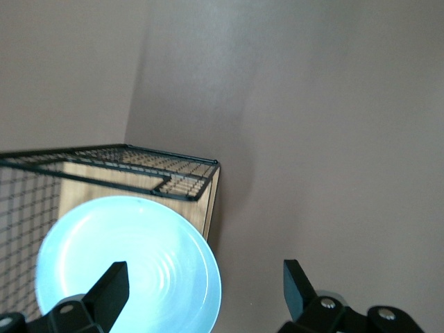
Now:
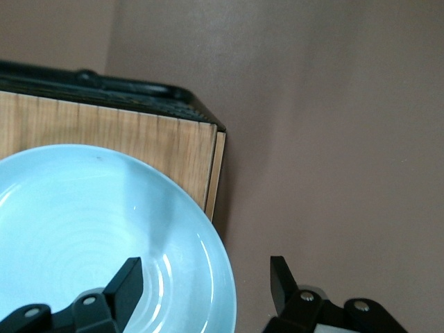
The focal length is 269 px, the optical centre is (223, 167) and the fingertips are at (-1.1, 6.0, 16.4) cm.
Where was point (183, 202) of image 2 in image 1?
[190, 231]
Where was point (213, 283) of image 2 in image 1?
[207, 278]
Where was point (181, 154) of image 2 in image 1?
[189, 200]
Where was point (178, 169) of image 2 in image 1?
[187, 208]
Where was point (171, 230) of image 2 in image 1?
[181, 245]
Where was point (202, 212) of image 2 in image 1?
[201, 236]
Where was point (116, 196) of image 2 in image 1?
[148, 224]
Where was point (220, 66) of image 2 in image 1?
[216, 115]
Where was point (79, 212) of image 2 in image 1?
[126, 235]
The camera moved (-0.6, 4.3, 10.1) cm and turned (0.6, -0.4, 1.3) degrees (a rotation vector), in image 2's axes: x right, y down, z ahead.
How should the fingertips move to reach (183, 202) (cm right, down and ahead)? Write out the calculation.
Match in image 1: (190, 231)
Lens distortion: small
With the camera's turn undone = (190, 231) rotated by (-0.6, 0.4, -1.3) degrees = (193, 235)
Shift in y = 235 - 202 = 33 px
Pixels from centre = 235 - 167 = 68 px
Depth = (focal length * move down - pixels from centre * move ahead) / shift = (269 * 4.3 - 68 * 10.1) / 33 = (1156.7 - 686.8) / 33 = 469.9 / 33 = 14.2 cm
Right of the camera = (x - centre x) * depth / focal length = (183 - 223) * 14.2 / 269 = -2.1 cm
Down from the camera = (y - centre y) * depth / focal length = (202 - 167) * 14.2 / 269 = 1.8 cm
Offset = (right, down, depth) - fingertips = (-2.1, 1.8, 14.2) - (-1.1, 6.0, 16.4) = (-1.0, -4.2, -2.2) cm
Would the fingertips close on that exact spot? no
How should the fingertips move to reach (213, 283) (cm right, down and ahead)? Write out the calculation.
Match in image 1: (207, 278)
Lens distortion: small
With the camera's turn undone = (207, 278) rotated by (-0.6, 0.4, -1.3) degrees = (211, 282)
Shift in x = 211 - 213 = -2 px, too small to triangulate
Depth by eye: about 16.7 cm
Right of the camera = (x - centre x) * depth / focal length = (213 - 223) * 16.7 / 269 = -0.6 cm
Down from the camera = (y - centre y) * depth / focal length = (283 - 167) * 16.7 / 269 = 7.2 cm
Offset = (right, down, depth) - fingertips = (-0.6, 7.2, 16.7) - (-1.1, 6.0, 16.4) = (0.5, 1.2, 0.3) cm
Would the fingertips close on that exact spot? maybe
